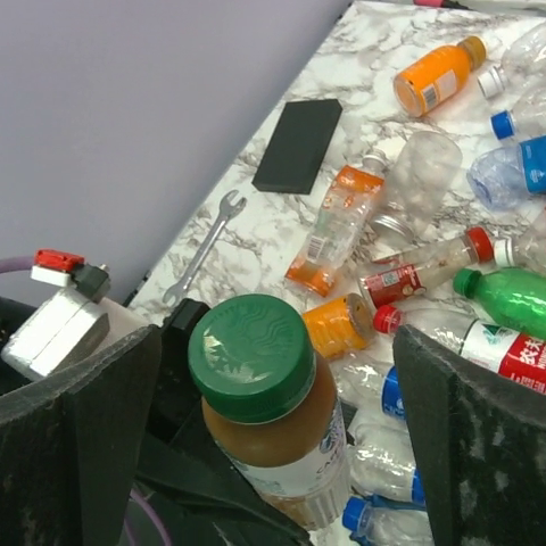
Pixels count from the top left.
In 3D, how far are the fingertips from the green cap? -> about 0.4 inches
